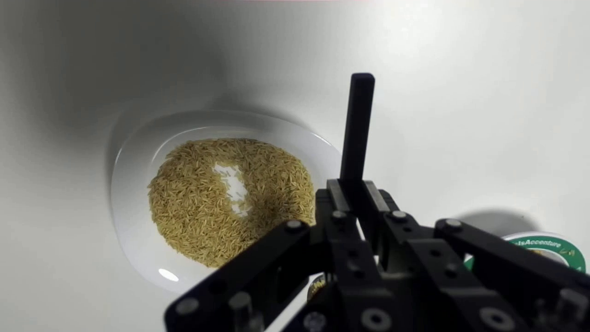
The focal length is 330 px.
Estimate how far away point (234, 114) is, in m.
0.279
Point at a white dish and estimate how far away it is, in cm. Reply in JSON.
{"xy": [133, 222], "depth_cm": 31.8}
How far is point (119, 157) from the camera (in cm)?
28.5
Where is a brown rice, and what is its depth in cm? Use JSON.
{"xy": [194, 211], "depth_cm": 32.5}
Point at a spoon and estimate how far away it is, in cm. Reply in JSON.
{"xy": [359, 125], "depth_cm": 15.8}
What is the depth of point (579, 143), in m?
0.343
